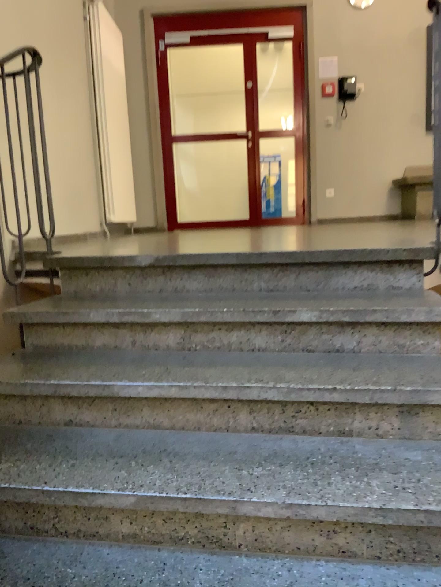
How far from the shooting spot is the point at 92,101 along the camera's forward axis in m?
4.36

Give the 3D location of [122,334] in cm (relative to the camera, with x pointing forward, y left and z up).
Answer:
(188, 37, -18)

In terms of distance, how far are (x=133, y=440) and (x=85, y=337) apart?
593 mm

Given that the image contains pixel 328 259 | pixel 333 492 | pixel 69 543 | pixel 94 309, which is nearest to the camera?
pixel 333 492

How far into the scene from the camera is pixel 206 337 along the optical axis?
5.89 feet

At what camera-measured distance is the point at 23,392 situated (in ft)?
5.35

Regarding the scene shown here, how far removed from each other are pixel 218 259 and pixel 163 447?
3.06 ft

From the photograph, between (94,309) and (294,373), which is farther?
(94,309)

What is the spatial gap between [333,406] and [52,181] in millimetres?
2737

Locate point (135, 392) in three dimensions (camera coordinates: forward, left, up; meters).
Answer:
(1.52, 0.26, -0.32)

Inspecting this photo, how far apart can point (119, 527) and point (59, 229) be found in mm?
2719

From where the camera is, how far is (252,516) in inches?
46.6

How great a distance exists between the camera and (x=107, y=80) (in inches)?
178

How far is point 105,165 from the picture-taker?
4.54 metres

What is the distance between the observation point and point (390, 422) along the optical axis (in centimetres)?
139

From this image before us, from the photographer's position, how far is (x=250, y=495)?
1.18m

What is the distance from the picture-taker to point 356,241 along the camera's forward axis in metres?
2.25

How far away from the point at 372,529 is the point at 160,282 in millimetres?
1206

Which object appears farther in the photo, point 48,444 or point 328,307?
point 328,307

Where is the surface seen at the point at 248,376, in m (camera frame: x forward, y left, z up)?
(1.53, -0.09, -0.28)

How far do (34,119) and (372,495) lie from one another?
2028 millimetres

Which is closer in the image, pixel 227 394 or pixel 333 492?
pixel 333 492

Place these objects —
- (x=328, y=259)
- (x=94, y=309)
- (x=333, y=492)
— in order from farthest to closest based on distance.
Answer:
(x=328, y=259) → (x=94, y=309) → (x=333, y=492)
